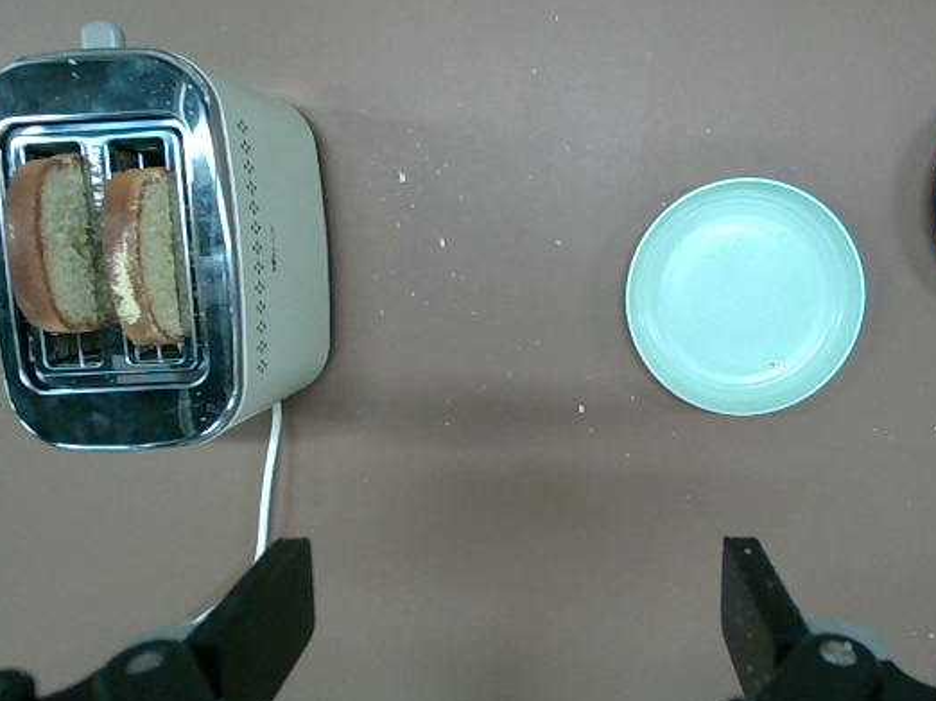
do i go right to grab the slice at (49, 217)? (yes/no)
no
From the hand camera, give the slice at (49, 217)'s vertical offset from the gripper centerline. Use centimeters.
8.2 cm up in the wrist view.
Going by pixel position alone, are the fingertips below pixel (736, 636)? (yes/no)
No.
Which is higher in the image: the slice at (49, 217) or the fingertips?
The slice at (49, 217) is higher in the image.
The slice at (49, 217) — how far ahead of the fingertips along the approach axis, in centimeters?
Approximately 22.7 cm.
